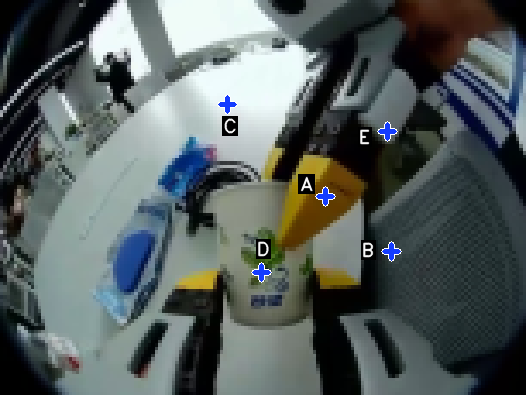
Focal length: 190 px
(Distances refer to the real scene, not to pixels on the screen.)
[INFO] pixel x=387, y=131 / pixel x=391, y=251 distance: 15.9 cm
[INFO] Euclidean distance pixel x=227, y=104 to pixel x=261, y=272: 53.1 cm
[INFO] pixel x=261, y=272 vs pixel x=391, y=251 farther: pixel x=391, y=251
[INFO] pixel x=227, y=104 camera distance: 50.4 cm
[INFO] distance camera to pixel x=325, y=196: 7.2 cm
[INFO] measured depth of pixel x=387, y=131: 5.9 cm
